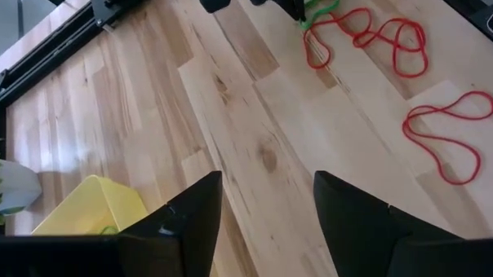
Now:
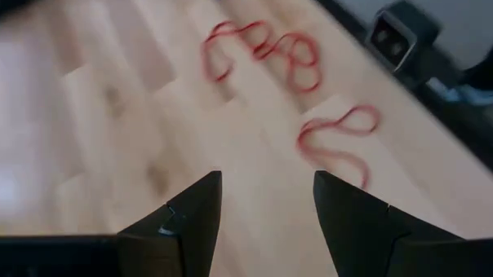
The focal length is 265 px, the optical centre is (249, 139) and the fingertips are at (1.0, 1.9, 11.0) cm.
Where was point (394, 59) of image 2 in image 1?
out of view
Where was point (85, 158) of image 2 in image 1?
[202, 137]
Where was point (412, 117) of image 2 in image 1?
out of view
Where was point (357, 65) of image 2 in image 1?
[471, 49]
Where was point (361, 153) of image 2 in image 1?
[474, 138]
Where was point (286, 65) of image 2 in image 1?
[391, 51]
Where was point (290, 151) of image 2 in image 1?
[396, 135]
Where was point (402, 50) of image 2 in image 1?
out of view
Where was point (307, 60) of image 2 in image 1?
[413, 46]
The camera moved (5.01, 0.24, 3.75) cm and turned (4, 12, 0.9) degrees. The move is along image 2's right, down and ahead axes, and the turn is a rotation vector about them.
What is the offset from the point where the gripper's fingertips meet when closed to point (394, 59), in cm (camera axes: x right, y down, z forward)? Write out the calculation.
Same point in image 1: out of view, so can't triangulate
Depth ≈ 24.0 cm
Right of the camera ≈ 13.3 cm
Down from the camera ≈ -7.4 cm
Offset = (right, down, depth) - fingertips = (13.3, -7.4, 24.0) - (1.0, 1.9, 11.0) = (12.3, -9.3, 13.0) cm
Between the fingers? no
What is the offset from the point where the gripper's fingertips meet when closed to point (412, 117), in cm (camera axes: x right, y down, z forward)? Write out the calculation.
Same point in image 1: out of view, so can't triangulate
Depth ≈ 23.8 cm
Right of the camera ≈ 14.8 cm
Down from the camera ≈ -2.0 cm
Offset = (right, down, depth) - fingertips = (14.8, -2.0, 23.8) - (1.0, 1.9, 11.0) = (13.8, -3.9, 12.8) cm
Between the fingers? no
